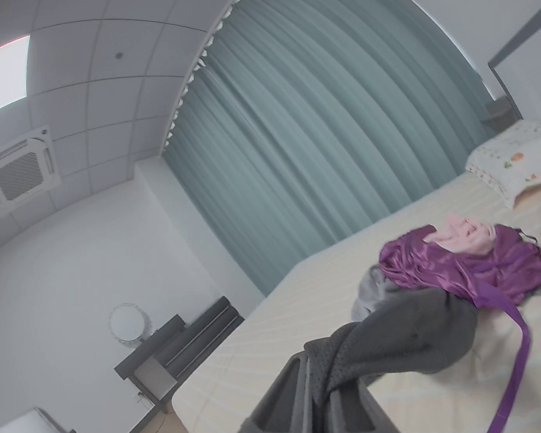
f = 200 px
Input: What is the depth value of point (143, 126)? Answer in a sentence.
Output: The photo places point (143, 126) at a depth of 8.1 feet.
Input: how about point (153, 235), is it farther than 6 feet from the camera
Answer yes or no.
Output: Yes.
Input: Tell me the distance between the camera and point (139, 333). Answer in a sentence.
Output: From the viewpoint of this photo, point (139, 333) is 7.0 feet away.
